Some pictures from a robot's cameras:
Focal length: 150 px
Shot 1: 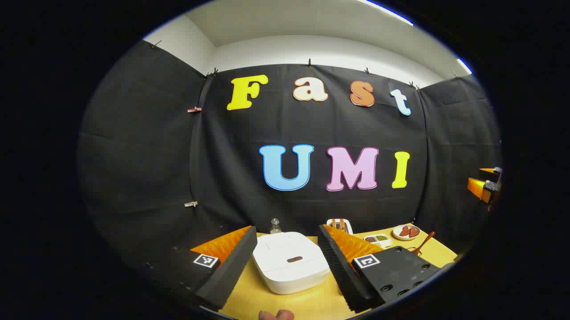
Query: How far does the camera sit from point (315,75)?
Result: about 843 millimeters
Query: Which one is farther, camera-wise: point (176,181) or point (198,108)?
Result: point (198,108)
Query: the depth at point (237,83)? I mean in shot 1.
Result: about 864 millimeters
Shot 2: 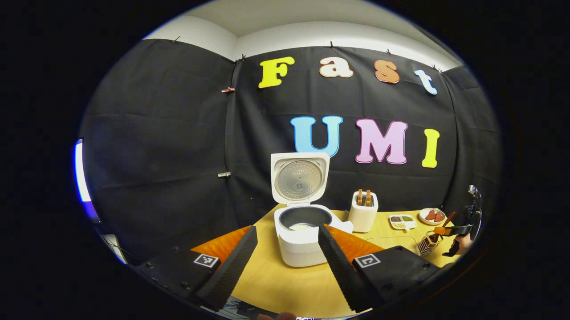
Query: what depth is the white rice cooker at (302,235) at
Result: about 346 millimeters
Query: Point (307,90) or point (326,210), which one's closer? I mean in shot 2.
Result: point (326,210)
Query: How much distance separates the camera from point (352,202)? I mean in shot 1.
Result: about 810 millimeters
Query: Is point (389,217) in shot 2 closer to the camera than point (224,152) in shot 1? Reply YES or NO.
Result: YES
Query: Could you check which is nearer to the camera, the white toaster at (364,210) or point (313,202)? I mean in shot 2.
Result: the white toaster at (364,210)
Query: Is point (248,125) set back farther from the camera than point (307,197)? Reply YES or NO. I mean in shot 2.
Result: YES
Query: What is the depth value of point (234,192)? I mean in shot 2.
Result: about 1039 millimeters
